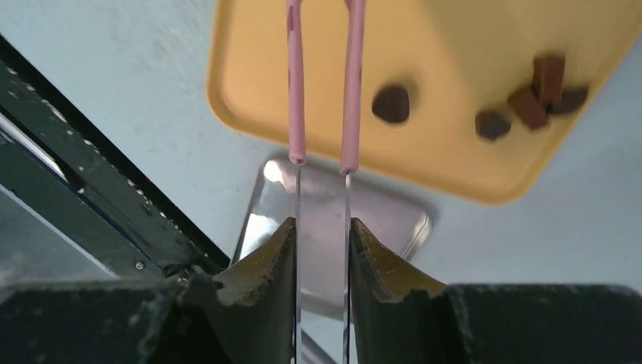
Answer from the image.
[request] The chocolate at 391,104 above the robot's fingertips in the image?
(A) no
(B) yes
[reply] B
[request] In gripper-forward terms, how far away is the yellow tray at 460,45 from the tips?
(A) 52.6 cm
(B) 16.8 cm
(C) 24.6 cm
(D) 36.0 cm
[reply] B
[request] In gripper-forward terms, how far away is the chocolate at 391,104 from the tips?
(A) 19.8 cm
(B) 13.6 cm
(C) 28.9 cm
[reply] B
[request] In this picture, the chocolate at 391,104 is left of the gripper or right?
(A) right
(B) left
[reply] A
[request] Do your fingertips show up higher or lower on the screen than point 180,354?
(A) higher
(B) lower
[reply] A
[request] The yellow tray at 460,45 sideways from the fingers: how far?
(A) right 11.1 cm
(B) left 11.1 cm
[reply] A
